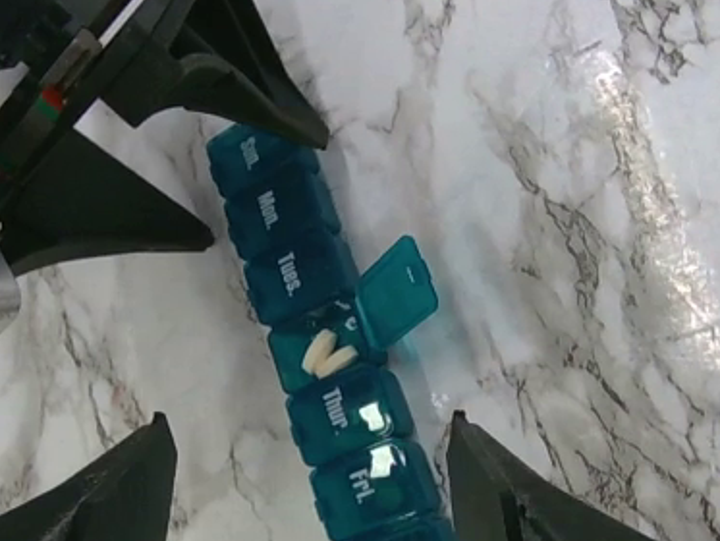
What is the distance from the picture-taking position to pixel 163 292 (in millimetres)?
346

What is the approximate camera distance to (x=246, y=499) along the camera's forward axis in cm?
30.6

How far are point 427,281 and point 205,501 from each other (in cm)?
14.6

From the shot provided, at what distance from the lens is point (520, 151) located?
0.289 metres

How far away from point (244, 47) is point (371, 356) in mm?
117

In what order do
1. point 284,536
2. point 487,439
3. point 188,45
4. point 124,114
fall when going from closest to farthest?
point 487,439
point 124,114
point 188,45
point 284,536

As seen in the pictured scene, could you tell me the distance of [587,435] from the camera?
25.7 cm

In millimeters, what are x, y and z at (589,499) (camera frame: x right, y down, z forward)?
(78, 78, 252)

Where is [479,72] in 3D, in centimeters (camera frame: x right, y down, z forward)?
(4.6, -7.6, 30.3)

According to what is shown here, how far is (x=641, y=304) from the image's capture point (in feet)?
0.851

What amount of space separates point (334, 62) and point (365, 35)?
1.7 cm

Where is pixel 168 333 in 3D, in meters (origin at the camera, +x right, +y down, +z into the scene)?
(-0.086, 0.028, 0.340)

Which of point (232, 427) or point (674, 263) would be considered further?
point (232, 427)

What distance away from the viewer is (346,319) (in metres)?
0.282

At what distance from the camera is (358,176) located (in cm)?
31.5

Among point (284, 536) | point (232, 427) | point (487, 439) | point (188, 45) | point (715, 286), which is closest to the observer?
point (487, 439)

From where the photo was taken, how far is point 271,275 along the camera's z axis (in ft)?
0.967

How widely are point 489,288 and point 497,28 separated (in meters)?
0.102

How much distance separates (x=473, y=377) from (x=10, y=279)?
16.4 cm

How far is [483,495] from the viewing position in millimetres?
111

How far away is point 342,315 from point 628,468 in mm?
113

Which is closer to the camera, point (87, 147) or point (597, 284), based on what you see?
point (597, 284)

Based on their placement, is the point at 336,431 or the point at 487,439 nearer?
the point at 487,439
